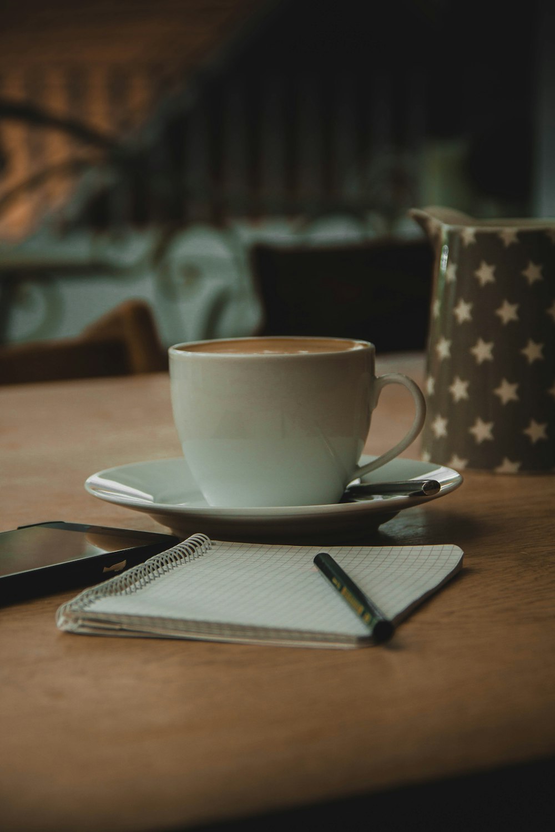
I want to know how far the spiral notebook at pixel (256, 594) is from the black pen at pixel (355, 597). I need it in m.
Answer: 0.038 m
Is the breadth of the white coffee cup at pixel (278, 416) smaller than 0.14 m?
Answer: yes
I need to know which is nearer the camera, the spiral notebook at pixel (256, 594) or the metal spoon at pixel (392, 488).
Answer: the spiral notebook
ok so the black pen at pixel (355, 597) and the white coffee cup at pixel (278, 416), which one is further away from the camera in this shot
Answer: the white coffee cup
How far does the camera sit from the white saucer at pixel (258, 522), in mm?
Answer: 560 mm
